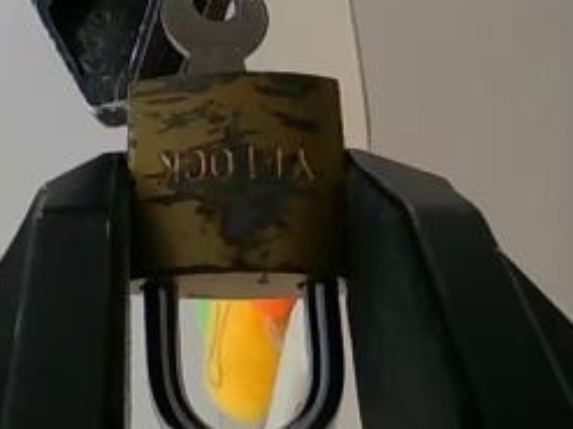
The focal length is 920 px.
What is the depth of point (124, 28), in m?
0.115
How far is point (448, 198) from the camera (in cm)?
8.5
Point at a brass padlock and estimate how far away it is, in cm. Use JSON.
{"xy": [233, 170], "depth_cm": 9.3}
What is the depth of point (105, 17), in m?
0.117
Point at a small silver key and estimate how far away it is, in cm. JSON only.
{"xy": [214, 19], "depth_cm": 10.9}
